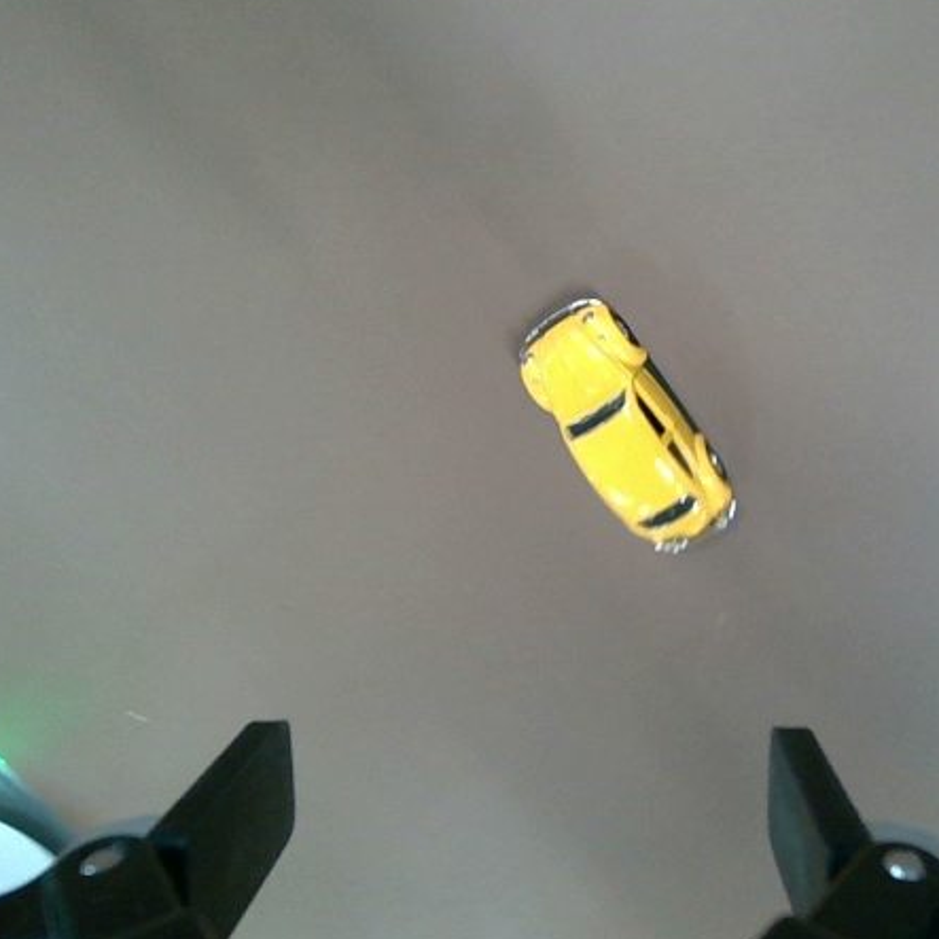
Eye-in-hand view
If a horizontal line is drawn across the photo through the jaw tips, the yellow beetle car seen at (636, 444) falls above it.
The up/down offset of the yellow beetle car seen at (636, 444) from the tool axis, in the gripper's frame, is 4 cm up.
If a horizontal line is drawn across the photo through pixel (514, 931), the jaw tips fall above it.
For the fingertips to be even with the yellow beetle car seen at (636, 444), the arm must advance 16 cm.
